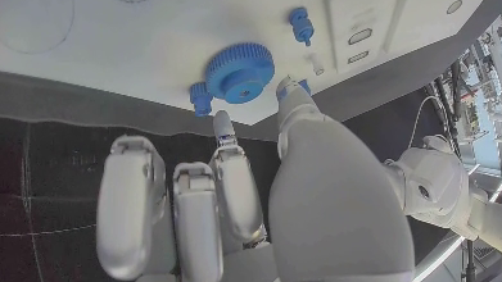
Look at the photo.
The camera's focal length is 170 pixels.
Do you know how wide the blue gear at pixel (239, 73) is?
0.055 metres
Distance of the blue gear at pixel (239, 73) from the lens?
0.128 metres
